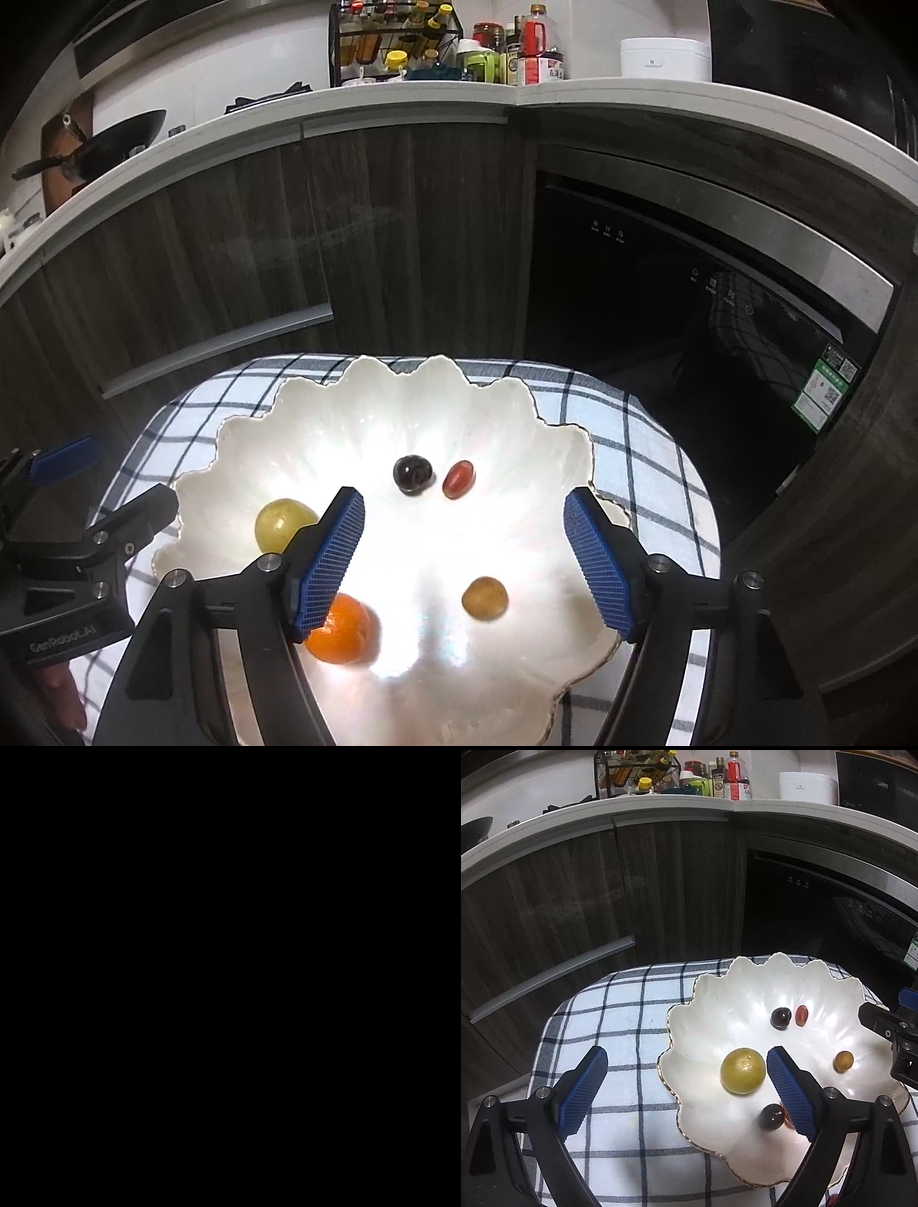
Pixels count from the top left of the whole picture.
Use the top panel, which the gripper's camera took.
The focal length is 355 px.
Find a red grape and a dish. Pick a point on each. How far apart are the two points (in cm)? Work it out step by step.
Red grape: pixel (459, 479), depth ≈ 25.1 cm
Dish: pixel (506, 401), depth ≈ 25.2 cm
Gap across the image ≈ 6.5 cm
Depth gap = 25.2 - 25.1 = 0.1 cm
Total distance = √(gap across the image² + depth gap²) = √(6.5² + 0.1²) = 6.5 cm
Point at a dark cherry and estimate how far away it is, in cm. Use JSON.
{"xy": [411, 472], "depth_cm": 24.6}
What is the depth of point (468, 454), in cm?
26.5
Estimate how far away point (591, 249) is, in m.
0.501
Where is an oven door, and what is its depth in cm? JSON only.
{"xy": [688, 299], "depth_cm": 36.2}
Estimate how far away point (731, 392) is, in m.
0.336
